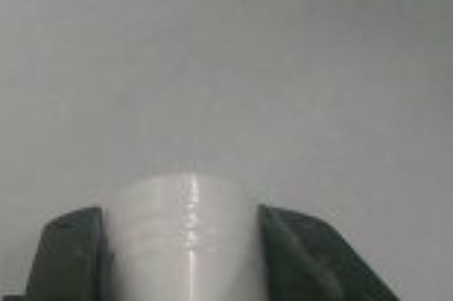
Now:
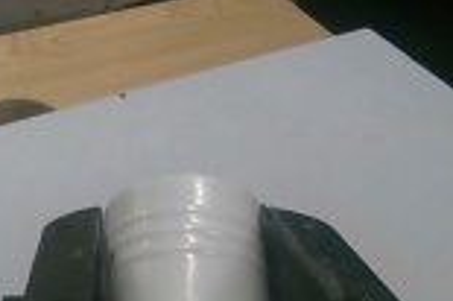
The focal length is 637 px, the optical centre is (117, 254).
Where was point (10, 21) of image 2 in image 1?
out of view
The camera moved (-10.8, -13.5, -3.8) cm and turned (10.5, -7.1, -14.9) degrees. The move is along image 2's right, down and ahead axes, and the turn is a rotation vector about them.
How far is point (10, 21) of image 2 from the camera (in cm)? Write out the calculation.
Match in image 1: out of view, so can't triangulate
Depth by eye ≈ 159.3 cm
